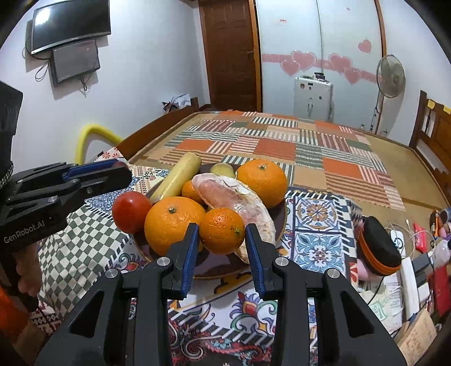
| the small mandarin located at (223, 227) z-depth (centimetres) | 10.9 |
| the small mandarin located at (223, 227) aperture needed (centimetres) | 3.1 |
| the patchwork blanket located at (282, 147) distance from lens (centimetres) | 75.2 |
